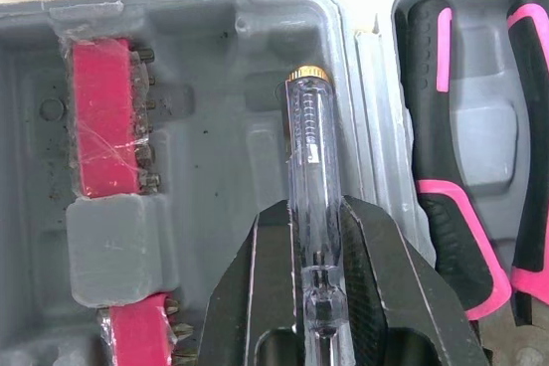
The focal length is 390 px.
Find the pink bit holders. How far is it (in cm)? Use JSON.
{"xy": [109, 118], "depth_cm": 11.1}
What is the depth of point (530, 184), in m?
0.12
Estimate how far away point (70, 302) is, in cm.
11.4
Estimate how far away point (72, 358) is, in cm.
11.2
